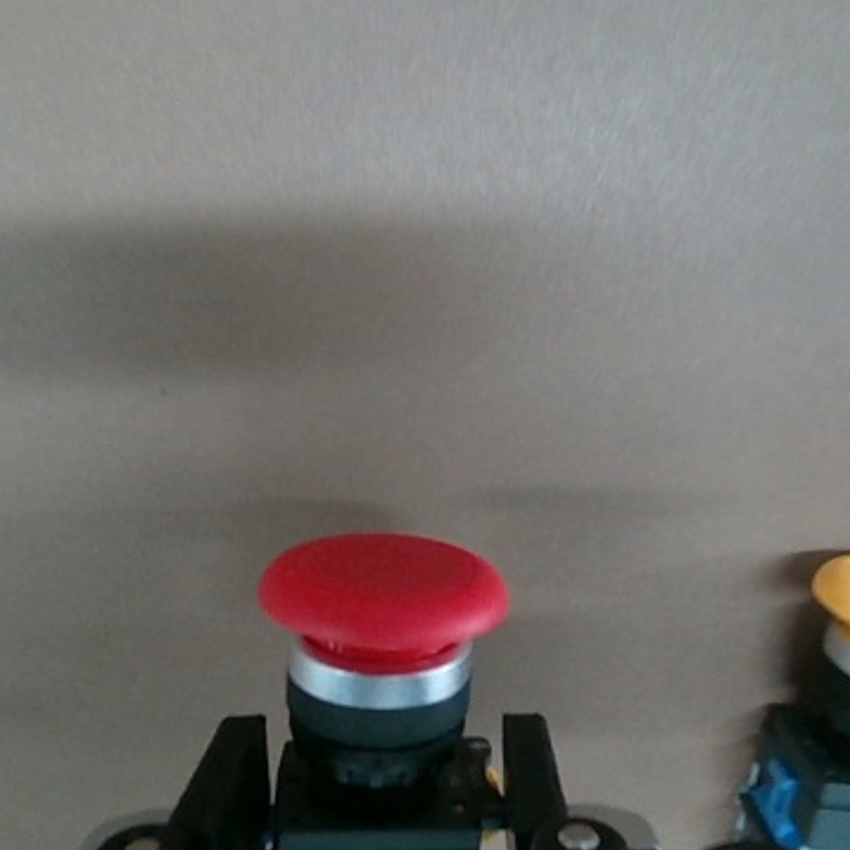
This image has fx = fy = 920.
real length of the red-capped button:
3.8 centimetres
the red-capped button distance to camera:
13.7 centimetres
